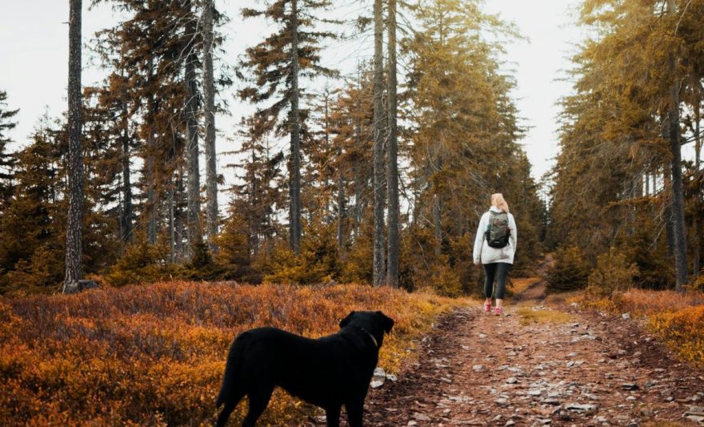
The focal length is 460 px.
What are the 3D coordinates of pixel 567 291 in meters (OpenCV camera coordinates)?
(12.71, 4.57, 26.98)

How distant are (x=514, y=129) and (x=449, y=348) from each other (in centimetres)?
3273

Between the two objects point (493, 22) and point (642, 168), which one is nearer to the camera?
point (642, 168)

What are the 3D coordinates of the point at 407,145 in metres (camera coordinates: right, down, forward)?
(2.23, -2.73, 18.36)

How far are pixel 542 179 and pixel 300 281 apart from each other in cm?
5611

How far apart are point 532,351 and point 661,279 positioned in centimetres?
1601

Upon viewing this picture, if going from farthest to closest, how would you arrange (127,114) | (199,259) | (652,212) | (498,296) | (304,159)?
(304,159), (127,114), (652,212), (199,259), (498,296)

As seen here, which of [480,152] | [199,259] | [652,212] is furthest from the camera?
[480,152]

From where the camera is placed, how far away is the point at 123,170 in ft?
95.7

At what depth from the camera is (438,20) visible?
24547 millimetres

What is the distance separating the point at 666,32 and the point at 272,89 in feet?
54.5

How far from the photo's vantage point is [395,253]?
1600 centimetres

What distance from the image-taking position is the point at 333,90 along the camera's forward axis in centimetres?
3278

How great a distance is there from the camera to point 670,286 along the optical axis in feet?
66.9

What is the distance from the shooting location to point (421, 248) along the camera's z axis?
1805 cm

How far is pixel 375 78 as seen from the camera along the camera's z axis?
15.8 meters

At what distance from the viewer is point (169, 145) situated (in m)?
20.7

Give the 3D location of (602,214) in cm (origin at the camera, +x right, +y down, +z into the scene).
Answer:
(1141, 4, 2083)

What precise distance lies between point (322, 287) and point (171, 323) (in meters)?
5.10

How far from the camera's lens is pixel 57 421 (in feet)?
13.1

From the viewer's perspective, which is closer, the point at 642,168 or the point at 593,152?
the point at 642,168

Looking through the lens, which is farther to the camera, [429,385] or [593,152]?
[593,152]

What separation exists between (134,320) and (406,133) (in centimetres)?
1164
